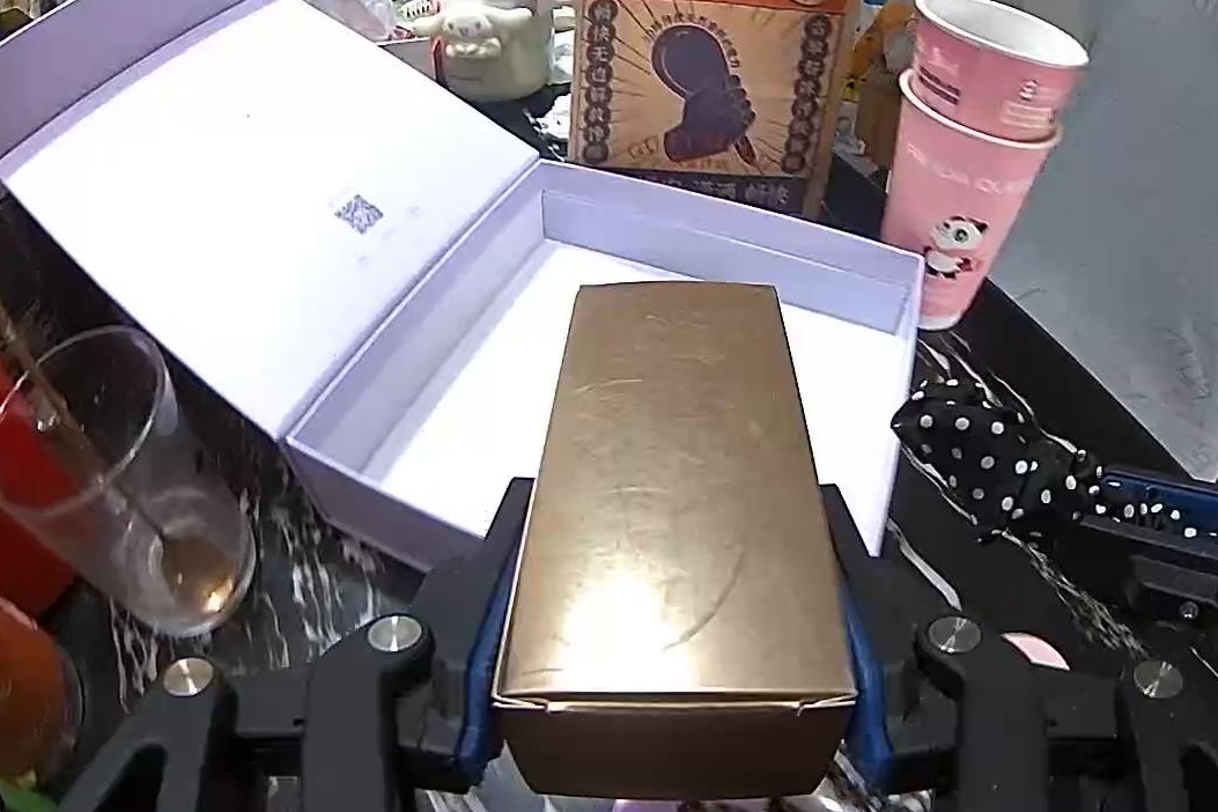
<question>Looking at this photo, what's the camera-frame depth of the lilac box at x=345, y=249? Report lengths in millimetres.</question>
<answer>approx. 301 millimetres</answer>
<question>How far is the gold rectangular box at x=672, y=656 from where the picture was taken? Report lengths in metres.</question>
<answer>approx. 0.078 metres</answer>
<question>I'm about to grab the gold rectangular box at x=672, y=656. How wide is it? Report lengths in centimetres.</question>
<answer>approx. 4.3 centimetres</answer>
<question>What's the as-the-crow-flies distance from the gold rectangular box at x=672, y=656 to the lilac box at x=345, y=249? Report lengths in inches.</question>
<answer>approx. 10.9 inches</answer>
